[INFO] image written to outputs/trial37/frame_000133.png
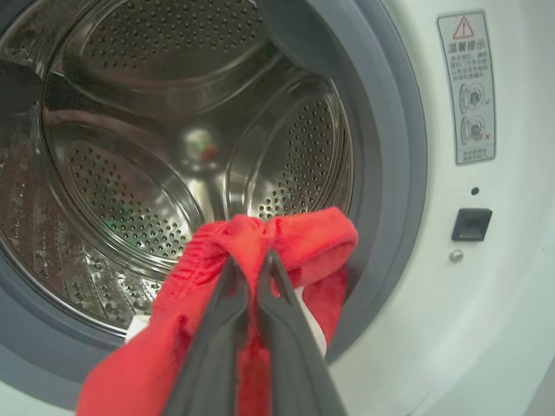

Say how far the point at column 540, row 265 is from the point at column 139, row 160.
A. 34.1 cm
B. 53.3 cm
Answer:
B
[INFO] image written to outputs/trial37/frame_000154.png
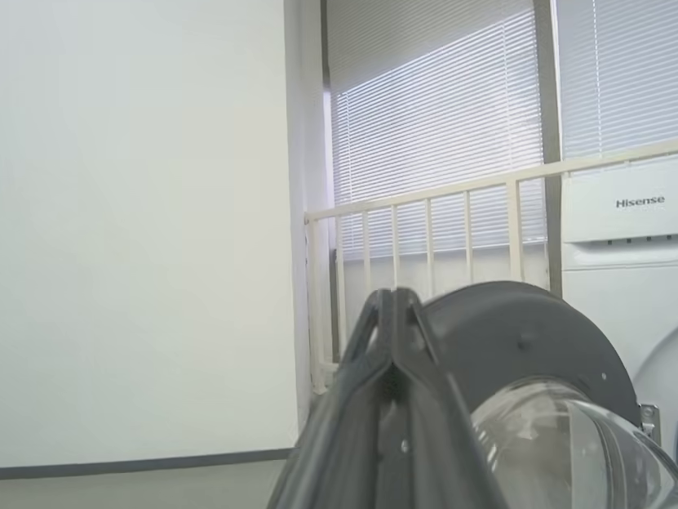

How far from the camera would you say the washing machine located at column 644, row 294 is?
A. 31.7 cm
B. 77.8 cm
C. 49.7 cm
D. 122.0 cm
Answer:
C
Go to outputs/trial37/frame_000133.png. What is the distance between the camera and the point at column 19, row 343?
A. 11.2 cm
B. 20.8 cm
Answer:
B
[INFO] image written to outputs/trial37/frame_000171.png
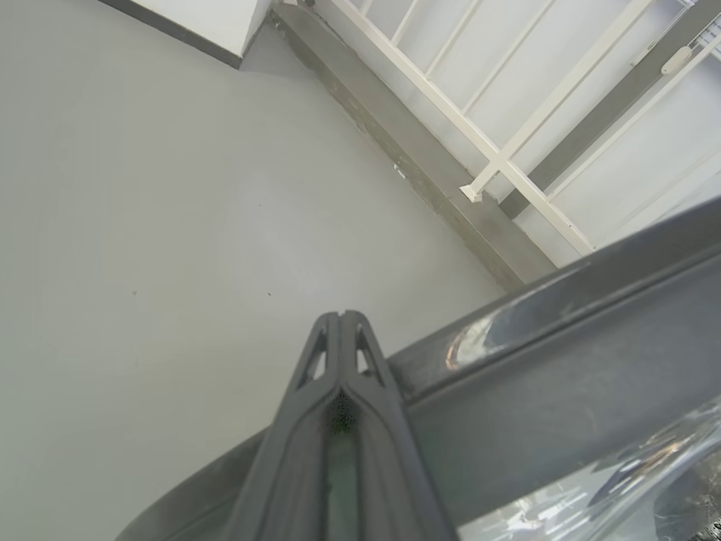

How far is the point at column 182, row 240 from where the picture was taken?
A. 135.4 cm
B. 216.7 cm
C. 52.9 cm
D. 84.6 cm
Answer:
D
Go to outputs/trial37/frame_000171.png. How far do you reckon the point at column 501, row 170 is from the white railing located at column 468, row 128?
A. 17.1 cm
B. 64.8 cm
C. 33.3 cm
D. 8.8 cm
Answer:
A
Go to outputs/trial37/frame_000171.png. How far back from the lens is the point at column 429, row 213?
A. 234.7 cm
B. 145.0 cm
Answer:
B
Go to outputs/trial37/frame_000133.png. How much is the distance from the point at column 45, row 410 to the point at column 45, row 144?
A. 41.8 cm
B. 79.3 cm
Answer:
A
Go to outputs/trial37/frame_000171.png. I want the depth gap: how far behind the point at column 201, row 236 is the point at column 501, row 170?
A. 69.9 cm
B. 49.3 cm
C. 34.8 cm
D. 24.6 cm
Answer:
B
